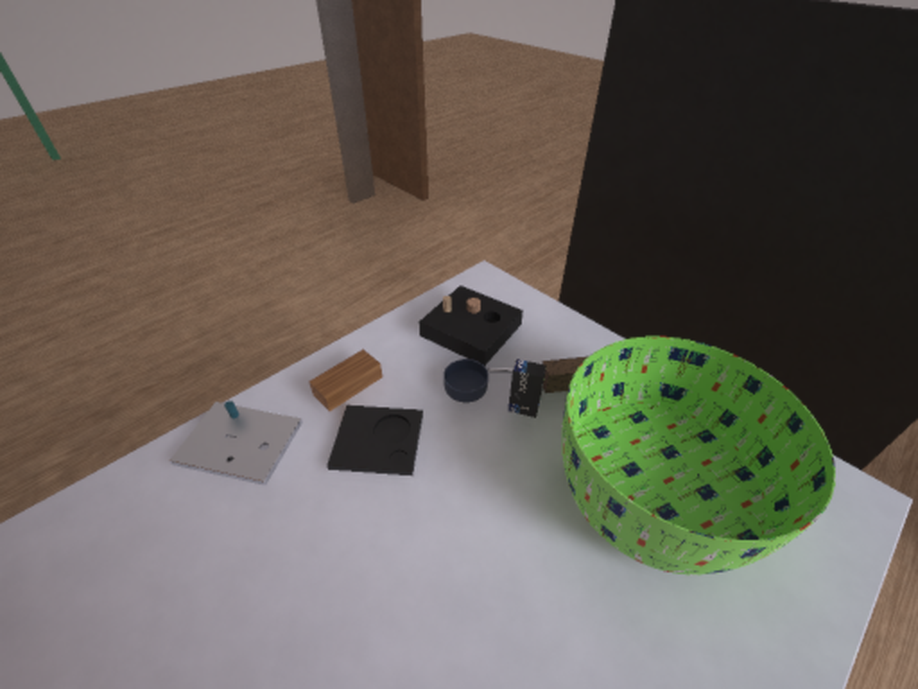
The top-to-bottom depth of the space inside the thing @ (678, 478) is 9.5 centimeters.
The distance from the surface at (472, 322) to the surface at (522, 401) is 14.9 centimeters.
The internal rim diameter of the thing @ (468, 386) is 5.3 centimeters.
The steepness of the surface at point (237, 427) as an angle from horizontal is 2 deg.
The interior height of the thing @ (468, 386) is 1.6 centimeters.
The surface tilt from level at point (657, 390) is 76 deg.
